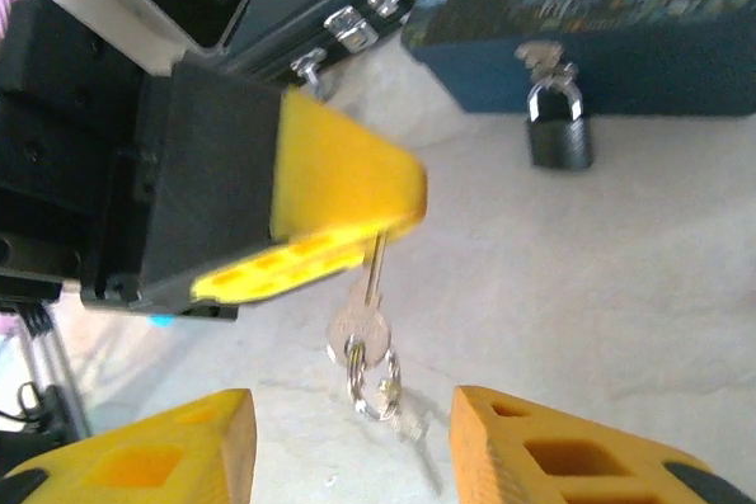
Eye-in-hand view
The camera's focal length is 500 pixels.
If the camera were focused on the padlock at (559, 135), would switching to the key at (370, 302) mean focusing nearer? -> yes
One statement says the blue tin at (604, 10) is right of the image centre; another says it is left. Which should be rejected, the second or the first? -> the second
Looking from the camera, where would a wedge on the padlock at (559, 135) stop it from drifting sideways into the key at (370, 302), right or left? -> left
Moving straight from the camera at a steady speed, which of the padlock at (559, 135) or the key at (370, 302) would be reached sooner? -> the key
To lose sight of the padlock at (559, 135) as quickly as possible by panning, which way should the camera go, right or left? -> left
